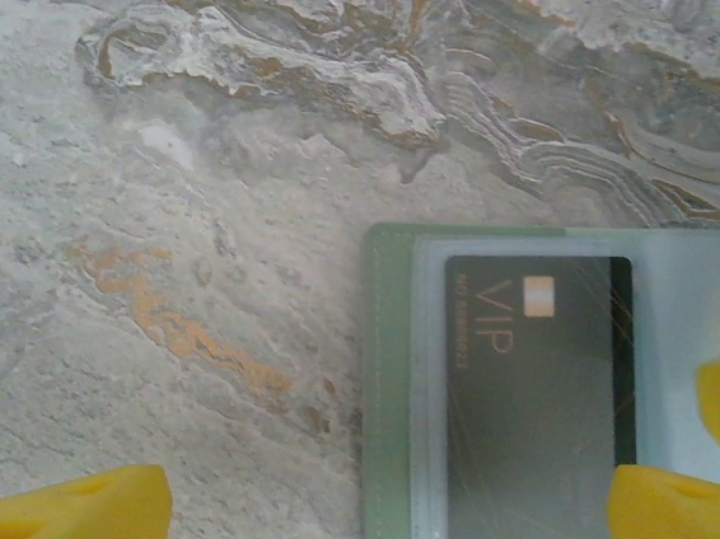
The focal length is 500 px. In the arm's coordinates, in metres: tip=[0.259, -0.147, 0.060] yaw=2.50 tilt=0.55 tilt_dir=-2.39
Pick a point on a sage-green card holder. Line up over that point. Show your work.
Sage-green card holder: pixel (532, 355)
Where the gripper would land: (371, 446)
Gap right in the picture ≈ 0.044 m
Gap up in the picture ≈ 0.025 m
Picture right, in the arm's axes = (cos(yaw), sin(yaw)) = (cos(2.50), sin(2.50)) = (-0.801, 0.598)
Picture up, in the arm's axes = (-sin(yaw), cos(yaw)) = (-0.598, -0.801)
Move = gap right * picture right + gap up * picture up = 0.044 * (-0.801, 0.598) + 0.025 * (-0.598, -0.801) = (-0.050, 0.006) m
Target = tip + move = (0.259, -0.147) + (-0.050, 0.006) = (0.209, -0.141) m
Length of the move = sqrt((-0.050)^2 + 0.006^2) = 0.050 m
Lined up before moving (within 0.02 m)? 0.050 >= 0.02, so no
